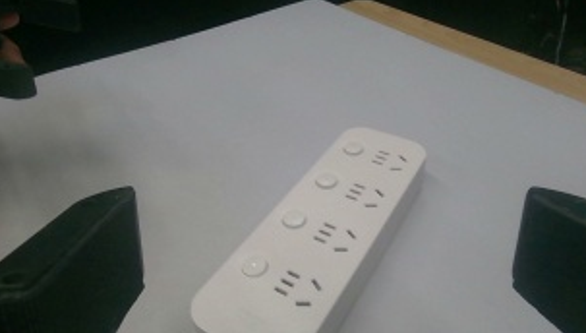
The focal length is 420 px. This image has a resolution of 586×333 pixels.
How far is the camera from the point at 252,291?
227 millimetres

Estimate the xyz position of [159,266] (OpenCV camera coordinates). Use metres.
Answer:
(-0.091, 0.068, 0.280)

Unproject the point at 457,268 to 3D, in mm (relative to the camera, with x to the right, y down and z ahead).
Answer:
(107, 67, 276)

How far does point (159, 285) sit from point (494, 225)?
23.7cm

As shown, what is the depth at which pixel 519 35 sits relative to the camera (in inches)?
76.21

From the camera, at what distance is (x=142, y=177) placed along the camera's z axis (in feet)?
1.166

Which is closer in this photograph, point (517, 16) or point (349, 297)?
point (349, 297)

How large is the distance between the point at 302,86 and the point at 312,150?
122mm

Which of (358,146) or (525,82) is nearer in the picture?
(358,146)

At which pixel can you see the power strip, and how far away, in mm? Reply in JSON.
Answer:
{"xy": [316, 252], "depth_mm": 248}

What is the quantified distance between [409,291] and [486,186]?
12.6 centimetres

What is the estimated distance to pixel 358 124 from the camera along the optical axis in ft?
1.344

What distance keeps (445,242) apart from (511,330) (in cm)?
6.9

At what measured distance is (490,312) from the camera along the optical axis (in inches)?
9.84

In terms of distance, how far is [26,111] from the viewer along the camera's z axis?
0.446m

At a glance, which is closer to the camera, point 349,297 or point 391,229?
point 349,297

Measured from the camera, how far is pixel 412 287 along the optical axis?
265 millimetres

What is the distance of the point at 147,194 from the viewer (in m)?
0.338
